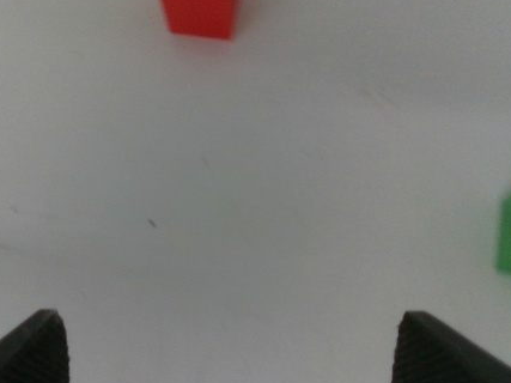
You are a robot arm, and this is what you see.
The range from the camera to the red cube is 406 mm.
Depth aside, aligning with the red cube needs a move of 8 mm to the left and 71 mm up.
